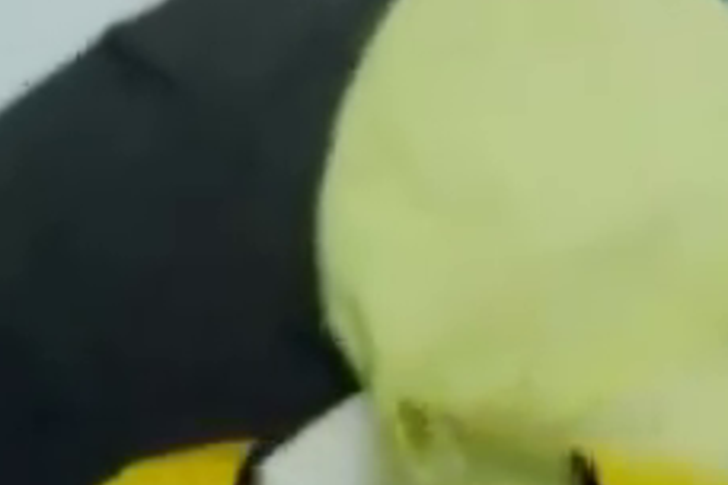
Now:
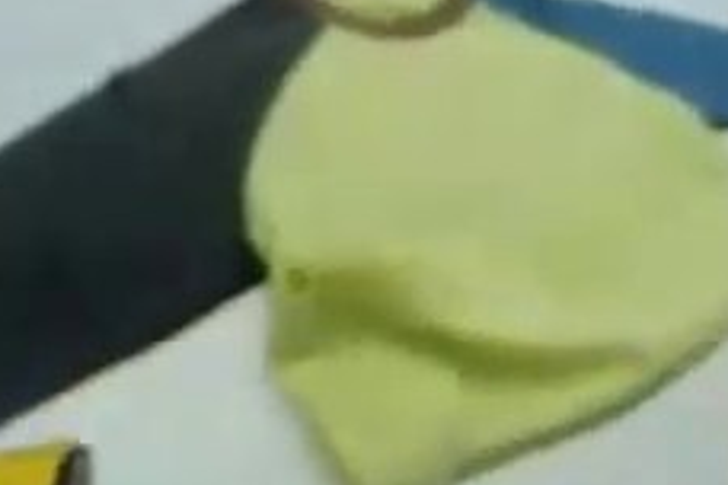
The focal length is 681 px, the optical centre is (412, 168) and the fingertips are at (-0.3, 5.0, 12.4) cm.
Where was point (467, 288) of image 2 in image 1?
[609, 357]
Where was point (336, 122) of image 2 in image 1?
[444, 100]
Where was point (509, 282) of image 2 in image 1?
[660, 347]
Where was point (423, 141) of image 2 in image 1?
[564, 143]
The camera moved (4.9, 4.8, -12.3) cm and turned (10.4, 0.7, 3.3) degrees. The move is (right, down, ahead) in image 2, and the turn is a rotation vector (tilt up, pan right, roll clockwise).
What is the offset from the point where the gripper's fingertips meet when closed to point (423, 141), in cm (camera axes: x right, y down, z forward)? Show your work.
Match in image 1: (564, 143)
Lens distortion: small
With the camera's turn undone = (564, 143) rotated by (-10.4, -0.7, -3.3) degrees = (558, 259)
Shift in x = 558 − 423 = 135 px
Pixels from centre = 558 − 412 = 146 px
Depth = (focal length × move right − pixels from centre × move ahead) ÷ shift = (681 × 4.9 − 146 × (-12.3)) ÷ 135 = (3336.9 − (-1795.8)) ÷ 135 = 5132.7 ÷ 135 = 38.0 cm
Right of the camera = (x − centre x) × depth ÷ focal length = (423 − 412) × 38.0 ÷ 681 = 0.6 cm
Down from the camera = (y − centre y) × depth ÷ focal length = (141 − 168) × 38.0 ÷ 681 = -1.5 cm
Offset = (right, down, depth) − fingertips = (0.6, -1.5, 38.0) − (-0.3, 5.0, 12.4) = (0.9, -6.5, 25.6) cm
Between the fingers? no
